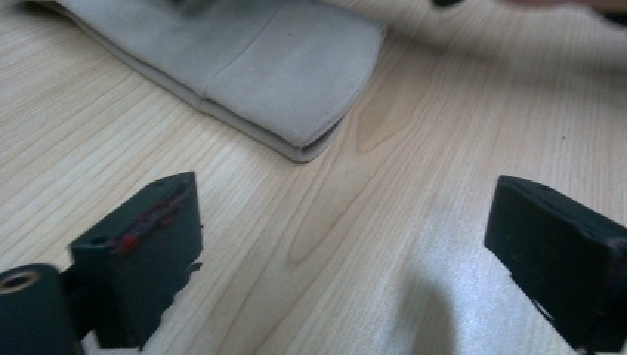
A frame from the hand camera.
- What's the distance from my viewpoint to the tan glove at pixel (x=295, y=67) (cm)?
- ~16.0 cm.
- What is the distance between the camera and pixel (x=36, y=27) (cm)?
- ~19.3 cm.
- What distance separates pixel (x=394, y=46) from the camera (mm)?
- ~193 mm.
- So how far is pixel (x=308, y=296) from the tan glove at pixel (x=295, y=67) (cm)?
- ~10.8 cm.
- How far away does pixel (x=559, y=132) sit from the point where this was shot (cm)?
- ~15.5 cm.
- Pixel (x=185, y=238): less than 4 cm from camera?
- No.
